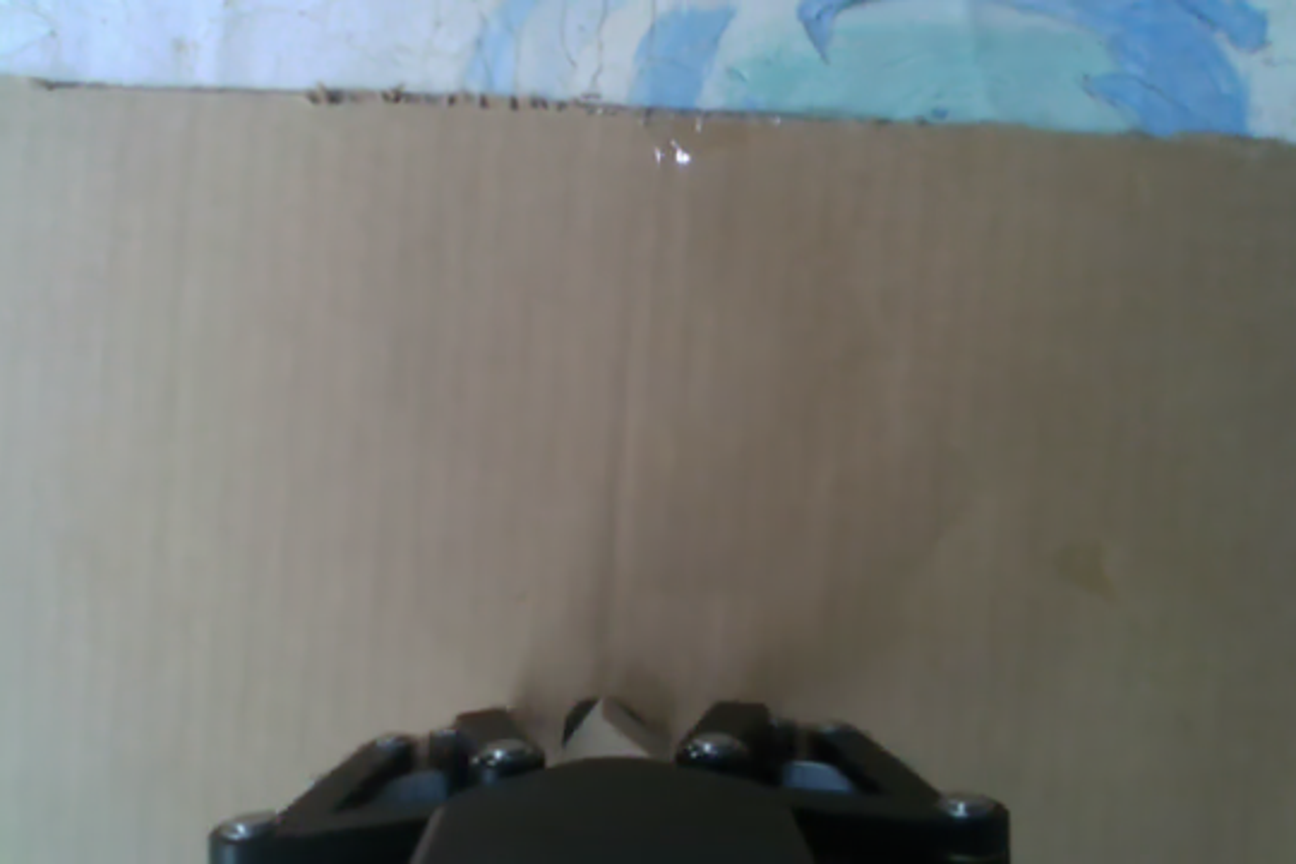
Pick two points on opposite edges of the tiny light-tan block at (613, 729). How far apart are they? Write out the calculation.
True size ~ 2.3 cm
Edge pixels: (563, 732), (657, 728)
Size in pixels = sqrt((657 - 563)**2 + (732 - 728)**2) = 94 px
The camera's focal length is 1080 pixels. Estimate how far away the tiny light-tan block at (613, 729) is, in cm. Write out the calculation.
Distance from the camera = focal length * true size / size in pixels = 1080 * 2.3 / 94 = 26.4 cm
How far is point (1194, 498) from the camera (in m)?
0.261
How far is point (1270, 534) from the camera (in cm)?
26.1
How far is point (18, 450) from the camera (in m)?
0.272
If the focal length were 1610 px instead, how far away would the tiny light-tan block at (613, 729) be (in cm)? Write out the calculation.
Distance from the camera = focal length * true size / size in pixels = 1610 * 2.3 / 94 = 39.4 cm
